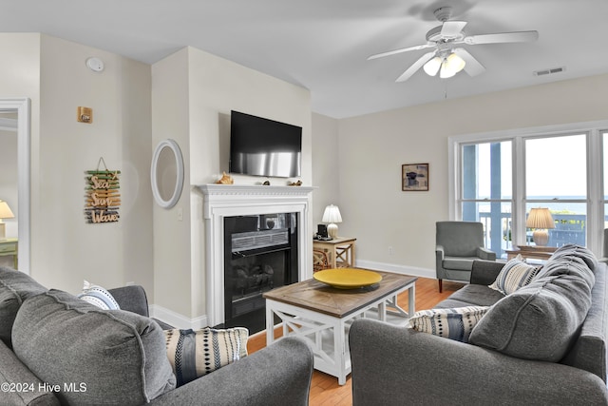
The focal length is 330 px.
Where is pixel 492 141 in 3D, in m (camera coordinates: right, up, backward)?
(2.62, 0.86, -4.64)

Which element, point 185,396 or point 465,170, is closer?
point 185,396

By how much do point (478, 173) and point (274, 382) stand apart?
4662 mm

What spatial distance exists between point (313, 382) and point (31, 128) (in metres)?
3.01

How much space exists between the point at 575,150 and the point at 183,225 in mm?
4683

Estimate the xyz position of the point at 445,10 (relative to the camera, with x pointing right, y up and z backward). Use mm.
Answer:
(1035, 1408, -2447)

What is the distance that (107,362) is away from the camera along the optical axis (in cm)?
82

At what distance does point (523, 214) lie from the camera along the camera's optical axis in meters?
4.44

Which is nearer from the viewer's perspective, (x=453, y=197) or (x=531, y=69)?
(x=531, y=69)

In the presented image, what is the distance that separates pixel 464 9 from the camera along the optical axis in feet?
8.11

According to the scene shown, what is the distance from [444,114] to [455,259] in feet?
7.07

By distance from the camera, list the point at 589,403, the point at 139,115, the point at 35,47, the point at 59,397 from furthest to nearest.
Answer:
the point at 139,115 > the point at 35,47 > the point at 589,403 > the point at 59,397

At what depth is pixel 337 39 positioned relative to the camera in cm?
295

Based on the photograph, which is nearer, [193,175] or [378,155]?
[193,175]

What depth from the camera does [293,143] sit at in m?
4.00

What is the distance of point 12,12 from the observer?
8.13 ft

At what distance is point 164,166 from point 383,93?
117 inches

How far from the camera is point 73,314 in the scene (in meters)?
0.98

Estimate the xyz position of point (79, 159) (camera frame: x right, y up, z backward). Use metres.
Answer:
(-2.03, 0.39, -3.01)

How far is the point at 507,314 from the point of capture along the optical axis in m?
1.24

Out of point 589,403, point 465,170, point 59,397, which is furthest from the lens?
point 465,170

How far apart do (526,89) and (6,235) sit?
24.0 feet

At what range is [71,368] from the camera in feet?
2.78
